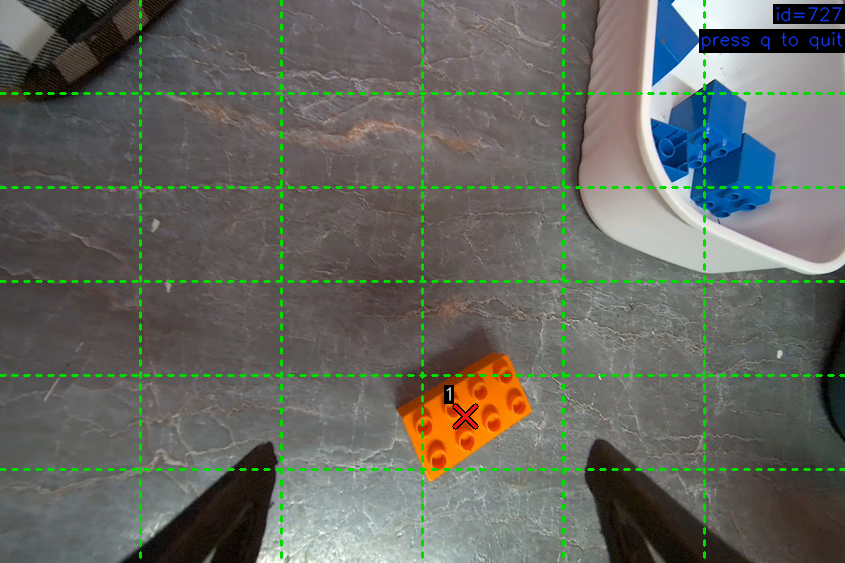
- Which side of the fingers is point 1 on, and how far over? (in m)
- Right: 0.018 m.
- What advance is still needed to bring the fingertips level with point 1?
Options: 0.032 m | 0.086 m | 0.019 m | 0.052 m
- 0.052 m
